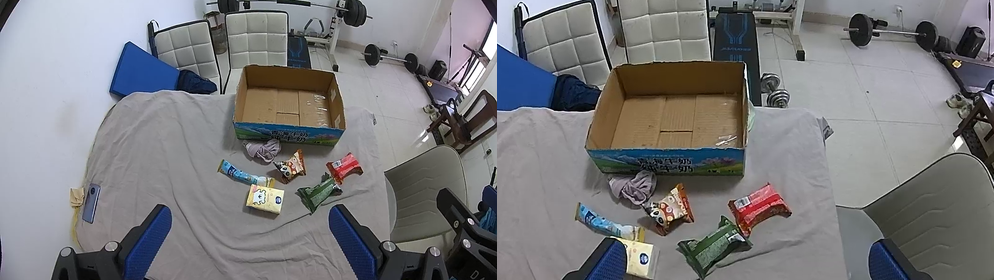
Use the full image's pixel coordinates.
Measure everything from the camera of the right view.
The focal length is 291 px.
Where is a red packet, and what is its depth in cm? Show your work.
Position in the image: (761, 206)
Endpoints: (735, 221), (782, 197)
Size in the image = sqrt((782 - 735)**2 + (221 - 197)**2) = 53 px
Real size ~ 10.4 cm
Distance from the camera = focal length * real size / size in the image = 291 * 10.4 / 53 = 57.1 cm
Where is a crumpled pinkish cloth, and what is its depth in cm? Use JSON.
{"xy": [634, 187], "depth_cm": 55.7}
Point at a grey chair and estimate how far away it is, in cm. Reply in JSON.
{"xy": [934, 228], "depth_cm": 63.8}
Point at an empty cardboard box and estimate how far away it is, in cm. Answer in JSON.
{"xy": [675, 120], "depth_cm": 68.6}
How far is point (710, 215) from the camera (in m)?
0.556
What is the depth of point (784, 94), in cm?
164.5
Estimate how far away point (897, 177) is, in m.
1.475
